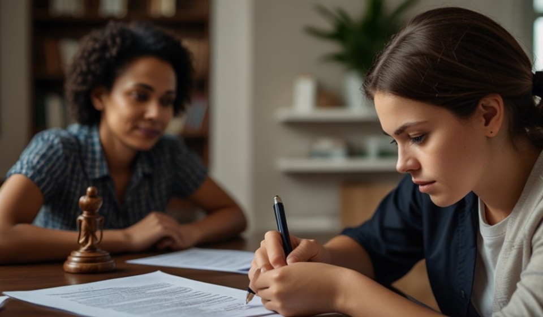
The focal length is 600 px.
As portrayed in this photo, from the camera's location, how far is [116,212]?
5.86ft

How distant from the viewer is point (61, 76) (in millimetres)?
3969

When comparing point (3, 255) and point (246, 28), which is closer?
point (3, 255)

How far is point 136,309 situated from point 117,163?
41.4 inches

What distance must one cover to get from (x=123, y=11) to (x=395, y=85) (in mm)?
3387

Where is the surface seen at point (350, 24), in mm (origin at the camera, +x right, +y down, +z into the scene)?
(524, -882, 3959)

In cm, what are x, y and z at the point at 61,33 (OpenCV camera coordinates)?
(-143, -85, 409)

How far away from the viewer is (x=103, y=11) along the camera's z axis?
157 inches

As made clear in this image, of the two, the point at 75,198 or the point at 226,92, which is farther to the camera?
the point at 226,92

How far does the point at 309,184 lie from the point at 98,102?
2371 millimetres

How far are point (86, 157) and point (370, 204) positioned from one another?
2.40m

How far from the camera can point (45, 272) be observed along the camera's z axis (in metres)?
1.17

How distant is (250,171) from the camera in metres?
4.05

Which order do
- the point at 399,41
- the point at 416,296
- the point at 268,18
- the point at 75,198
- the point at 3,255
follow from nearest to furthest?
the point at 399,41 < the point at 3,255 < the point at 75,198 < the point at 416,296 < the point at 268,18

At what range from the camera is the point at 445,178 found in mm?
925

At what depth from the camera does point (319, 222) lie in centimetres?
409

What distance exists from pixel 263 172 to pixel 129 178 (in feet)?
7.32

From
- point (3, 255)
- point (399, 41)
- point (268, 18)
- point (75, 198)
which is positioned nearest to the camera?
point (399, 41)

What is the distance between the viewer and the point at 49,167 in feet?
5.05

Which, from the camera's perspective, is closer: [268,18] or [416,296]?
[416,296]

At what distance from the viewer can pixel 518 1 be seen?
414cm

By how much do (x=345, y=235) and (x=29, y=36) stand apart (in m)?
3.25

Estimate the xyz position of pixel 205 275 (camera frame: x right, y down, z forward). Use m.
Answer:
(-0.13, 0.22, 1.14)
